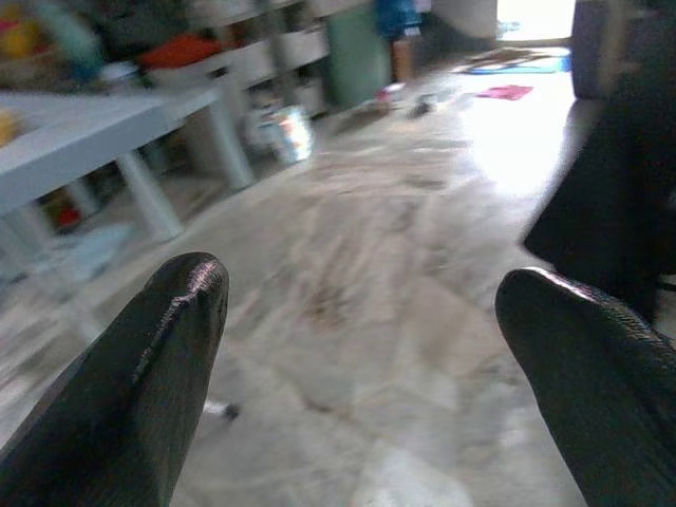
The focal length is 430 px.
Q: The surface at <399, 470> — depth?
A: 85.5 cm
Q: What's the distance to the surface at <298, 481> from the camera position?
A: 87.0 cm
Q: How do the surface at <574, 369> and the light grey table near <95, 127> compare, which is closer to the camera?
A: The surface at <574, 369>
